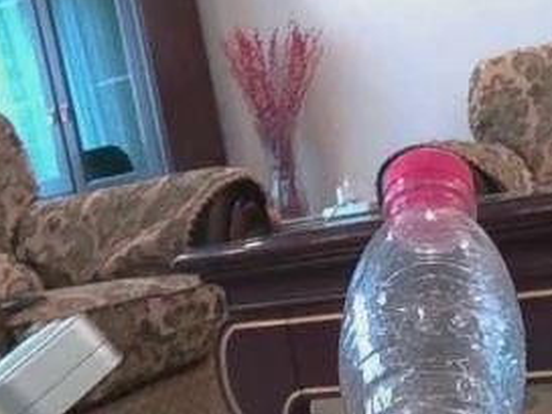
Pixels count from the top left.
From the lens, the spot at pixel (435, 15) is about 307.8 cm away.
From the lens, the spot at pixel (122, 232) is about 192.5 cm away.
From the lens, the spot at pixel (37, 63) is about 354.7 cm away.
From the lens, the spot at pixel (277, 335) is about 100.3 cm away.
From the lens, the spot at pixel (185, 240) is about 175.7 cm away.
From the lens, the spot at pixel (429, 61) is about 309.6 cm away.
